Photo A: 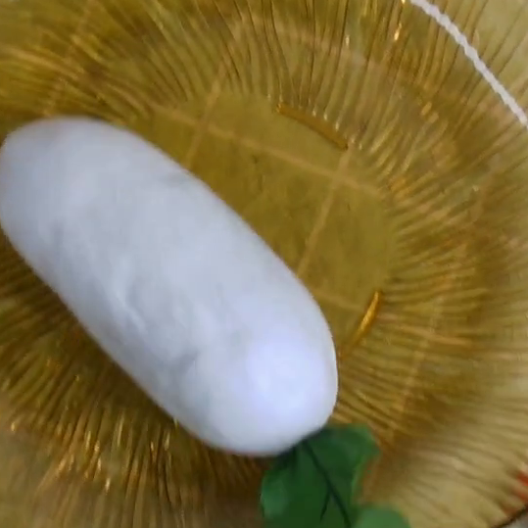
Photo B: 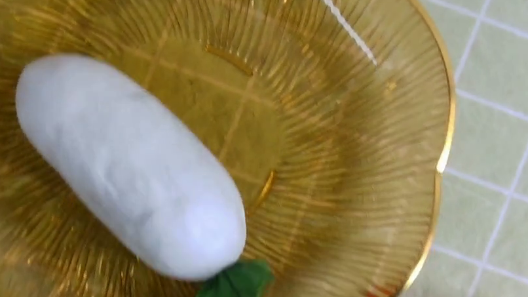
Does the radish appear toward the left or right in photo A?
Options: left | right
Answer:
left
